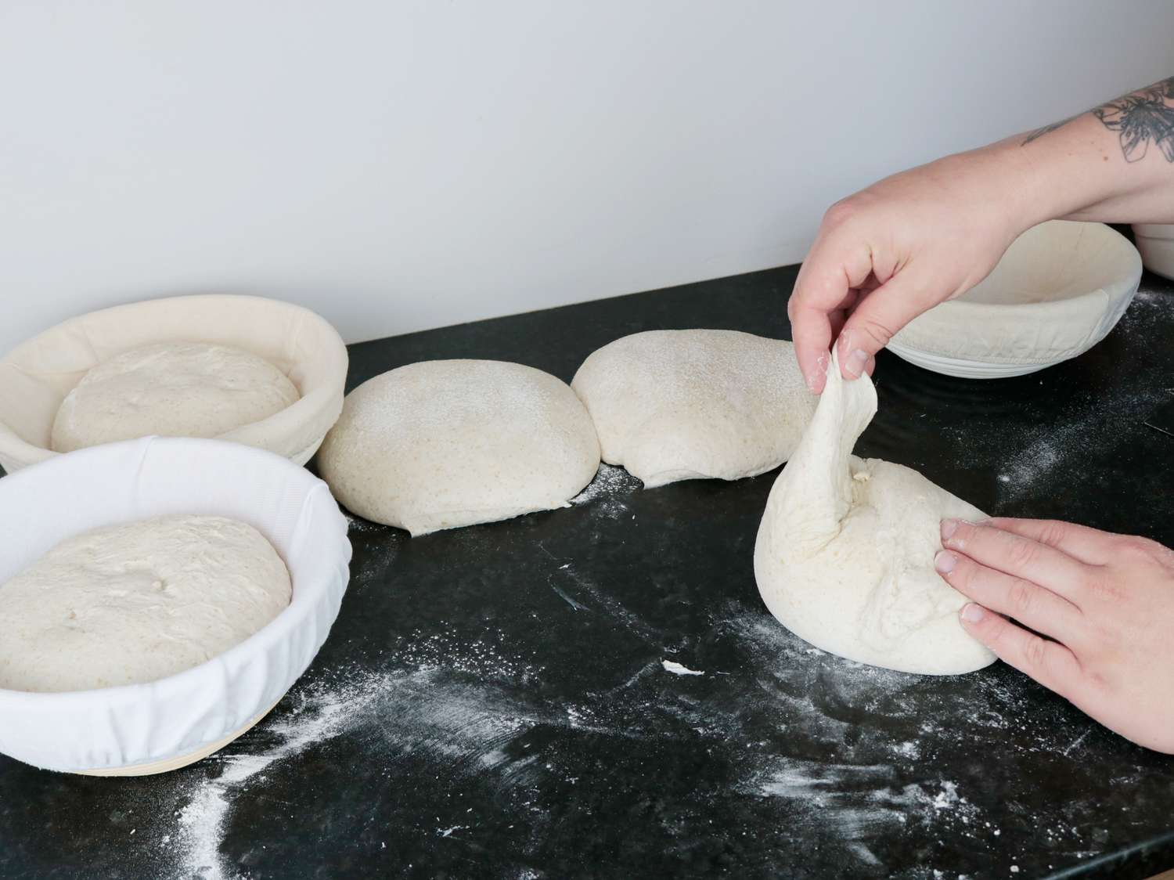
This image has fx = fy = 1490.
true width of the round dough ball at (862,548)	15.4 centimetres
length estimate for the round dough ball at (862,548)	22.0 centimetres
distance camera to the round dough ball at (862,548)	101.4 centimetres
